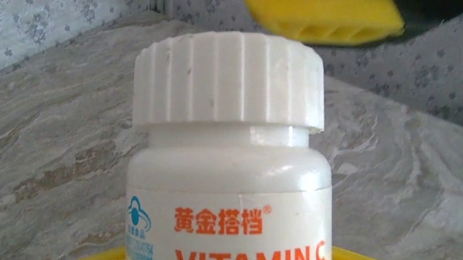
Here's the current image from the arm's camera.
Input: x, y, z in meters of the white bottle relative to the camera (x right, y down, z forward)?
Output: (0.001, 0.012, 0.049)
